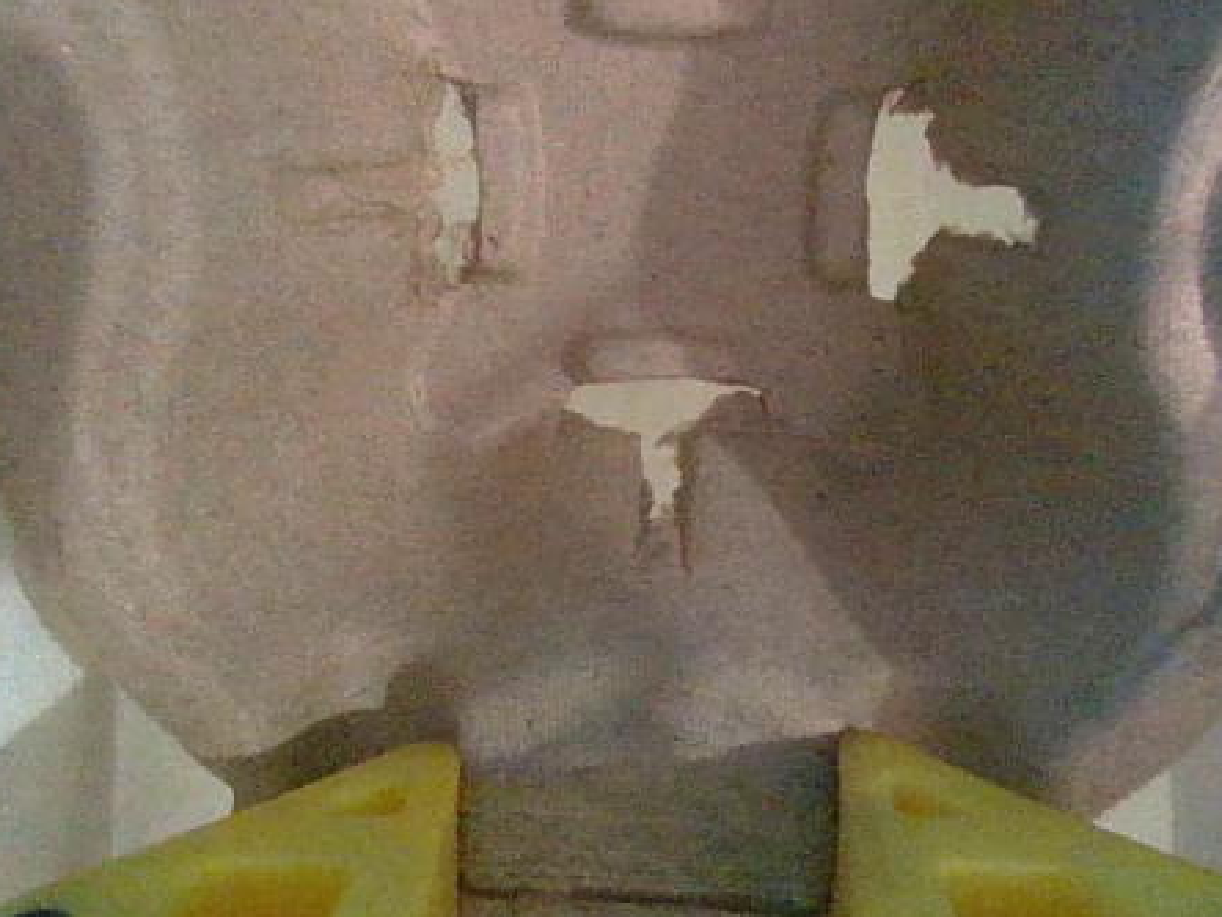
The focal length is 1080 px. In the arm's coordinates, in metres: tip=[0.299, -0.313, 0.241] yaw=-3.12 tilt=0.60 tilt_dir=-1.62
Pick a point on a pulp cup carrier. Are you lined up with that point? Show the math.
Pulp cup carrier: at (659, 221)
Spot straight below the gripper: (644, 805)
Offset right in the picture ≈ 0.001 m
Offset up in the picture ≈ 0.056 m
Picture right, in the arm's axes = (cos(yaw), sin(yaw)) = (cos(-3.12), sin(-3.12)) = (-1.000, -0.022)
Picture up, in the arm's axes = (-sin(yaw), cos(yaw)) = (0.022, -1.000)
Move = offset right * picture right + offset up * picture up = 0.001 * (-1.000, -0.022) + 0.056 * (0.022, -1.000) = (0.000, -0.056) m
Goal = tip + move = (0.299, -0.313) + (0.000, -0.056) = (0.299, -0.369) m
Length of the move = sqrt(0.000^2 + (-0.056)^2) = 0.056 m
Lined up (within 0.02 m)? 0.056 >= 0.02, so no
